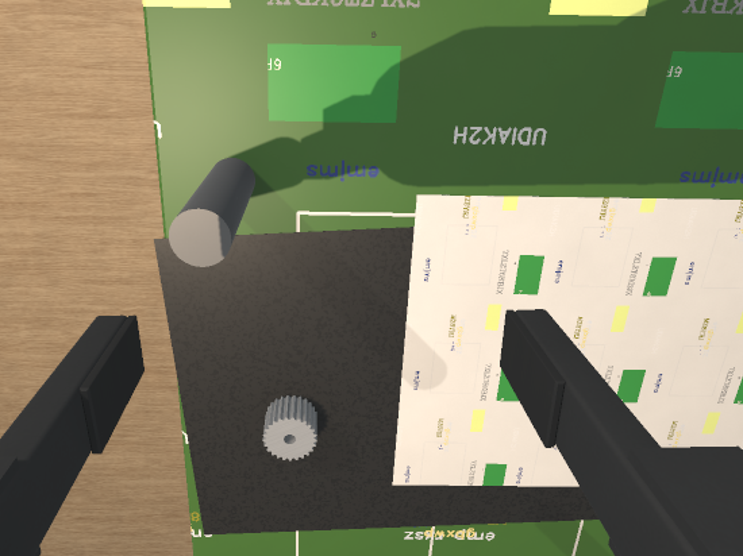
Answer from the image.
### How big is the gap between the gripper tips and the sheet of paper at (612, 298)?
9.7 inches

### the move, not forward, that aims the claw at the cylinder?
1.7 inches to the left, 0.6 inches up

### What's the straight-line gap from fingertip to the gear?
7.9 inches

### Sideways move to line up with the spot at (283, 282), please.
0.9 inches to the left

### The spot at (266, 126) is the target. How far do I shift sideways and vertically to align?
1.1 inches to the left, 1.5 inches up

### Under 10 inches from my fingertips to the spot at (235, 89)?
yes

